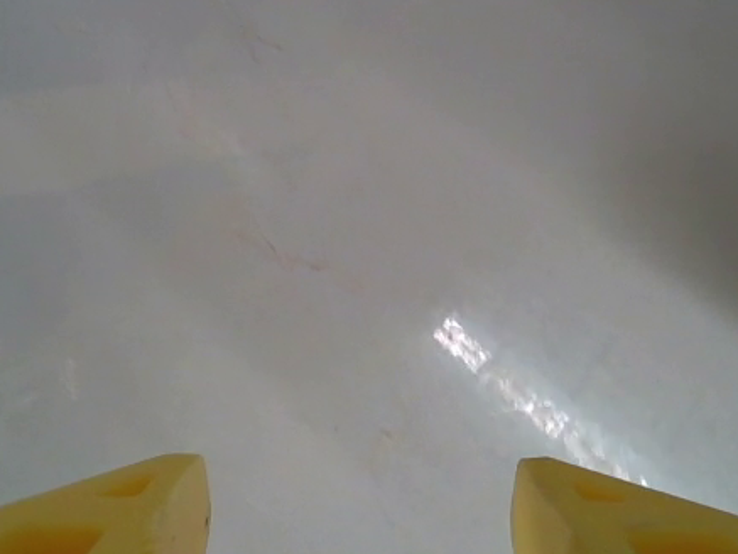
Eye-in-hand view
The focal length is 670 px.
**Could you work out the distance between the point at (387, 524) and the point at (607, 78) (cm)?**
approximately 11.6 cm

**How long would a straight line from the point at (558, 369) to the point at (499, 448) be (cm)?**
approximately 2.4 cm

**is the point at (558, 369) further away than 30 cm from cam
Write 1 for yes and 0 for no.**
0

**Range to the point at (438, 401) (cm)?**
approximately 14.7 cm

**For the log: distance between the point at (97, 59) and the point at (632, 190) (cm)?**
approximately 14.6 cm

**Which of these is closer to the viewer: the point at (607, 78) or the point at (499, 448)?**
the point at (607, 78)

